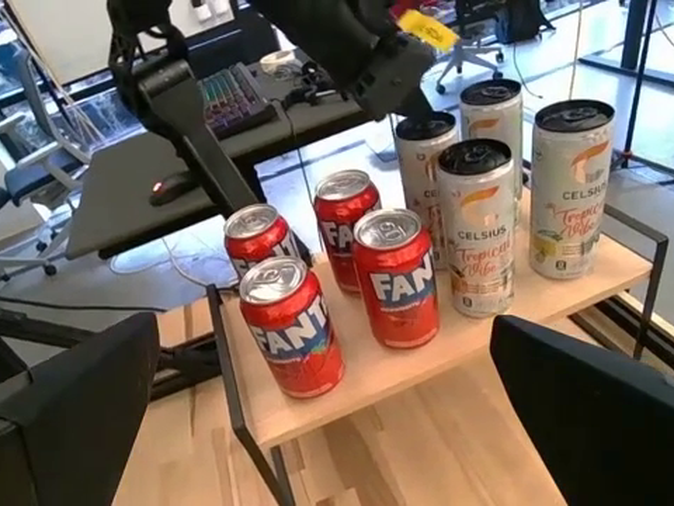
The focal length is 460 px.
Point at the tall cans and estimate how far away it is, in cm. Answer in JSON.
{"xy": [475, 226], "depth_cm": 35.8}
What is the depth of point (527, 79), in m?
3.102
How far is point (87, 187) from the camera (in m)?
1.224
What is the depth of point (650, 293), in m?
0.433
